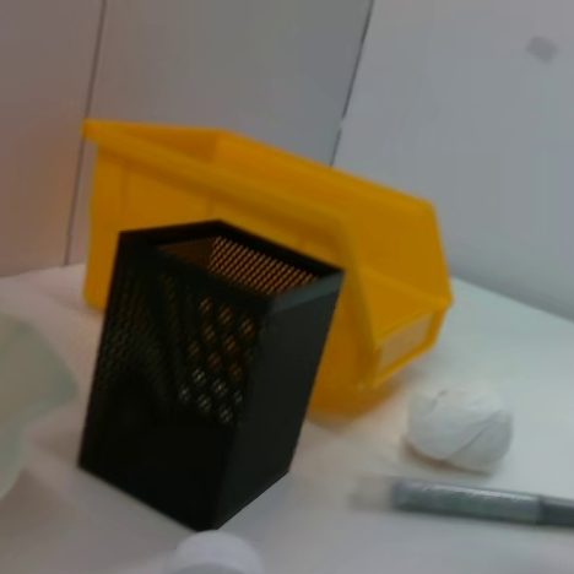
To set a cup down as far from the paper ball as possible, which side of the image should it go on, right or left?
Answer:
left
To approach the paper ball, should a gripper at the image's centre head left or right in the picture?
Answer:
right
